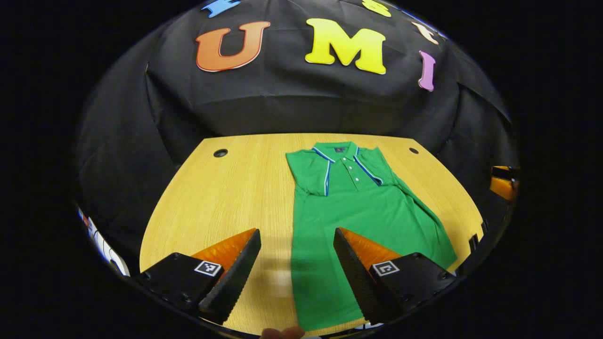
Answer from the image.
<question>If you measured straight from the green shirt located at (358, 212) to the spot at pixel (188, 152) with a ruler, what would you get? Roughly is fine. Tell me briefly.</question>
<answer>Roughly 75 cm in a straight line.</answer>
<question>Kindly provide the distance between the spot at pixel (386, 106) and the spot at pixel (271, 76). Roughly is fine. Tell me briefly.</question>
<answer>Roughly 50 cm in a straight line.</answer>
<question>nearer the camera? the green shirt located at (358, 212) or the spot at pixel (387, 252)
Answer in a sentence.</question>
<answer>The spot at pixel (387, 252) is closest.</answer>
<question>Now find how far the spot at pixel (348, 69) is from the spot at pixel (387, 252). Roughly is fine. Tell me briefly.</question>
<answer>About 62 cm, straight-line.</answer>
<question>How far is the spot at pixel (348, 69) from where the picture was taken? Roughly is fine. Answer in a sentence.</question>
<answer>I'd say 42 cm.</answer>
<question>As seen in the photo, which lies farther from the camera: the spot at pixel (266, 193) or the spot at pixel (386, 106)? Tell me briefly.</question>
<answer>Farther: the spot at pixel (386, 106)</answer>
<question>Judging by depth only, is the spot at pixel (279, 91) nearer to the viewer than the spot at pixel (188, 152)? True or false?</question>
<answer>true</answer>
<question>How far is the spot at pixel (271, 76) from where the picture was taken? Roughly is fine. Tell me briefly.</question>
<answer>Estimated at 43 cm.</answer>
